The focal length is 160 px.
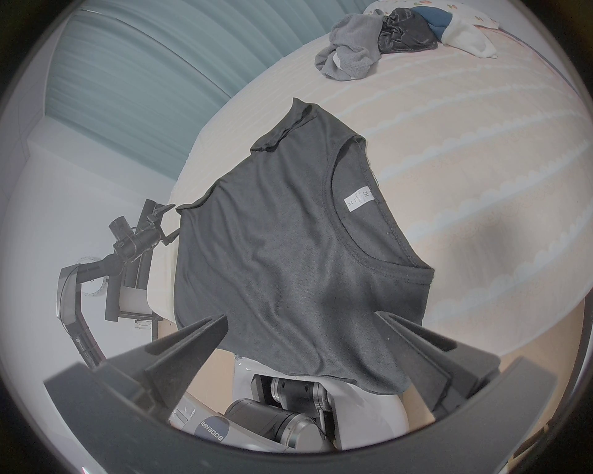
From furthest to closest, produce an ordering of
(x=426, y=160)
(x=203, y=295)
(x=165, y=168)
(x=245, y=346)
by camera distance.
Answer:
(x=165, y=168)
(x=203, y=295)
(x=245, y=346)
(x=426, y=160)

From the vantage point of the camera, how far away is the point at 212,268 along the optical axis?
0.294 metres

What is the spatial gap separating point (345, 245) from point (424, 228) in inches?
3.19

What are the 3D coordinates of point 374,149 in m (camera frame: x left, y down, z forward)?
(-0.099, -0.111, 0.175)

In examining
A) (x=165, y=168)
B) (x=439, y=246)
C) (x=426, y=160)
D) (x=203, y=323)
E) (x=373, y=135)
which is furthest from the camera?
(x=165, y=168)

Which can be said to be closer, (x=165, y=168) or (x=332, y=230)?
(x=332, y=230)

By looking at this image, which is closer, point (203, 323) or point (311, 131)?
point (203, 323)

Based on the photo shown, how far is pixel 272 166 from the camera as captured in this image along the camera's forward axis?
0.276 meters

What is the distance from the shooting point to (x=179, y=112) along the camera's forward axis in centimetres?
112.3

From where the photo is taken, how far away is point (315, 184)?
0.684 feet

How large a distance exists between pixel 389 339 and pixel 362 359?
0.081 meters

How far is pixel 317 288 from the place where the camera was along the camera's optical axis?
0.168 meters

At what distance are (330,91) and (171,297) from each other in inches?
27.01

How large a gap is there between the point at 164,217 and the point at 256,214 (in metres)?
0.874

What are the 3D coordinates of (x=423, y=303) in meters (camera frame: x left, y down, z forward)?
(-0.109, 0.056, 0.107)

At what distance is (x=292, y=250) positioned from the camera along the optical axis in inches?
7.90

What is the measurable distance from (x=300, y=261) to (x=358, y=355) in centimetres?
11.9

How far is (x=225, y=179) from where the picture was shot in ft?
1.222

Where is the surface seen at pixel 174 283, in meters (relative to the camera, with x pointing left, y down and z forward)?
(0.351, 0.133, 0.383)

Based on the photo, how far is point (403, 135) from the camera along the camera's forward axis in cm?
15.6

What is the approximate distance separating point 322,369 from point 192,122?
2.086m

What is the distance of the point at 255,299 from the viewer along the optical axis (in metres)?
0.207

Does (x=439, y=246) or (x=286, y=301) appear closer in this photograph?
(x=439, y=246)
